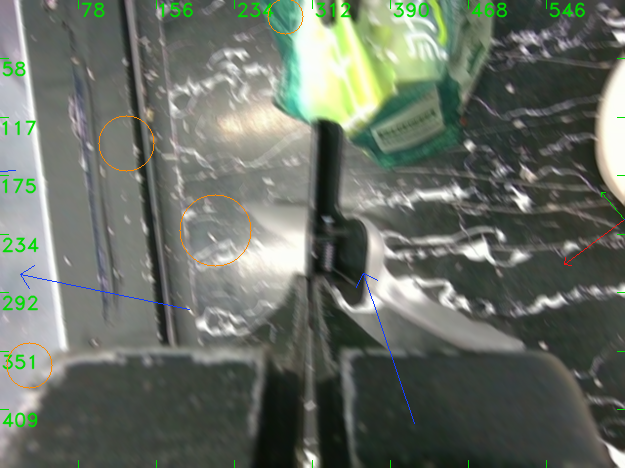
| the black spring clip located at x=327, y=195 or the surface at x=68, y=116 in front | The black spring clip located at x=327, y=195 |
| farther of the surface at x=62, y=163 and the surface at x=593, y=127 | The surface at x=62, y=163 |
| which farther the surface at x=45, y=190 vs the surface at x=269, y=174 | The surface at x=45, y=190 |
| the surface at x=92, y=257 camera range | 39.1 centimetres |
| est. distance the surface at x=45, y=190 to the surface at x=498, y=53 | 44.9 centimetres |
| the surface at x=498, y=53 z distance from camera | 28.0 centimetres |
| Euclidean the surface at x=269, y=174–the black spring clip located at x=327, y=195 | 19.7 centimetres |
